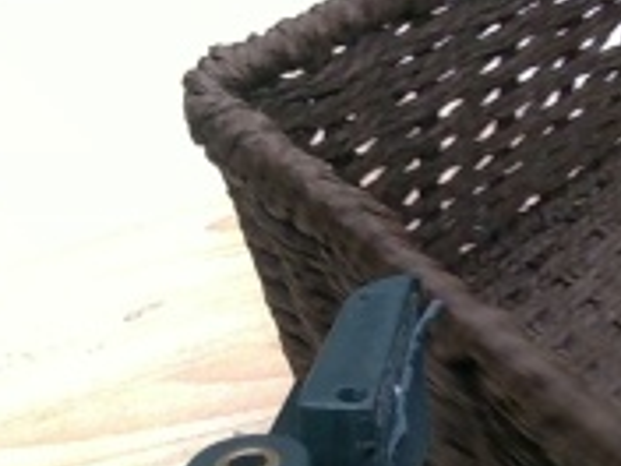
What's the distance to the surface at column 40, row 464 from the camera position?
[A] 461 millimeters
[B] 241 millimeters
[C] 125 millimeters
B
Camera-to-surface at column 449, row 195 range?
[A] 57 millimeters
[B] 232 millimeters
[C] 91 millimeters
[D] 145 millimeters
B
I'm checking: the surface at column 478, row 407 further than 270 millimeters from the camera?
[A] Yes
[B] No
B
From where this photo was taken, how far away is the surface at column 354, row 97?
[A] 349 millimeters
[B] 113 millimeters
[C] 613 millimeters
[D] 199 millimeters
D
